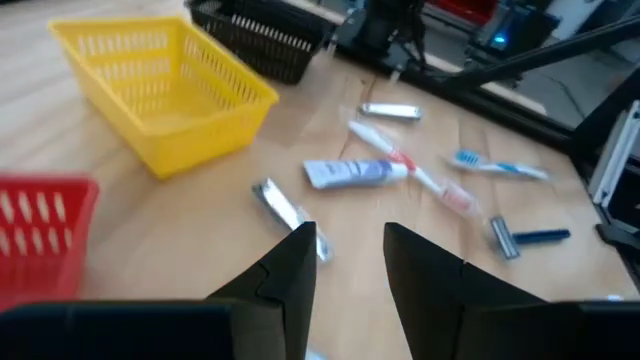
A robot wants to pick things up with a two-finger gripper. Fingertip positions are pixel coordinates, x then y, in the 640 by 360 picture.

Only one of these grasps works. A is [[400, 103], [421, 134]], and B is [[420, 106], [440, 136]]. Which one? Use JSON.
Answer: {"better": "A", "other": "misses"}

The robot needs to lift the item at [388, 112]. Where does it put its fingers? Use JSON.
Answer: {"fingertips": [[386, 101], [398, 130]]}

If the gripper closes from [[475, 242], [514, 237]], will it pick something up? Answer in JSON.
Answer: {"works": true}

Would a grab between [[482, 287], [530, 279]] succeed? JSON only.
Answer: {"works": false, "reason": "misses"}

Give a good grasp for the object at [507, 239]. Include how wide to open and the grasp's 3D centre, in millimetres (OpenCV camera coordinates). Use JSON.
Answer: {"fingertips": [[479, 208], [517, 282]], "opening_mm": 82, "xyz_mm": [164, 56, 304]}

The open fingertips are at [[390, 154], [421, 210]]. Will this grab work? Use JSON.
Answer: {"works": false, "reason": "off_balance"}

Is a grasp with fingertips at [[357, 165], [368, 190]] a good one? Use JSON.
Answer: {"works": true}

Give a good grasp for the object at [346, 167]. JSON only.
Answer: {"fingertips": [[334, 151], [366, 205]]}

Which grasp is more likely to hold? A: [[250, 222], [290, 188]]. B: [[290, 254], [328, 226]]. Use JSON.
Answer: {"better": "A", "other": "misses"}

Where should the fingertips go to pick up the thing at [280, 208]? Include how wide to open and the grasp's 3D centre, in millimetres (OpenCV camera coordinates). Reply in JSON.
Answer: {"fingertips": [[257, 220], [291, 195]], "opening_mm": 39, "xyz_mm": [-37, 19, 255]}

